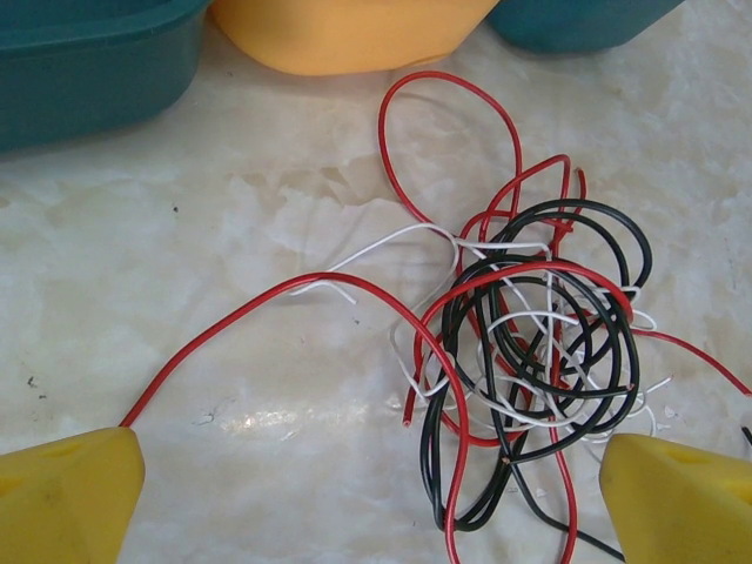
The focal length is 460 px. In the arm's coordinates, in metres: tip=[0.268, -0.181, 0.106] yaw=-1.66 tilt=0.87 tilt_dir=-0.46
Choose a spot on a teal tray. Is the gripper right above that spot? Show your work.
Teal tray: at (87, 65)
Where the gripper would land: (273, 450)
Error right in the image ~ -0.075 m
Error up in the image ~ 0.105 m
Image right, in the arm's axes = (cos(yaw), sin(yaw)) = (cos(-1.66), sin(-1.66)) = (-0.089, -0.996)
Image up, in the arm's axes = (-sin(yaw), cos(yaw)) = (0.996, -0.089)
Move = error right * image right + error up * image up = -0.075 * (-0.089, -0.996) + 0.105 * (0.996, -0.089) = (0.111, 0.065) m
Target = tip + move = (0.268, -0.181) + (0.111, 0.065) = (0.379, -0.116) m
Distance to move = sqrt(0.111**2 + 0.065**2) = 0.129 m
Lined up (within 0.02 m)? 0.129 >= 0.02, so no
